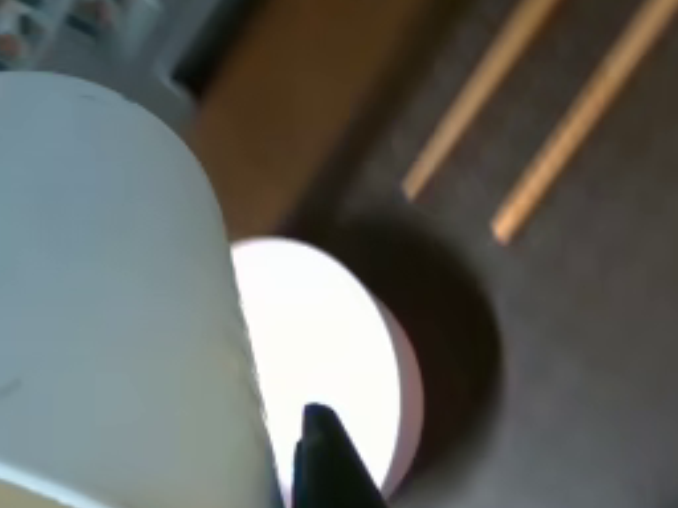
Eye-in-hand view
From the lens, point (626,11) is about 33.2 cm away.
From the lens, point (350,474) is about 7.9 cm away.
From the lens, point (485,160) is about 35.1 cm away.
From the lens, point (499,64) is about 35.4 cm away.
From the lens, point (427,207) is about 36.1 cm away.
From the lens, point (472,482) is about 33.5 cm away.
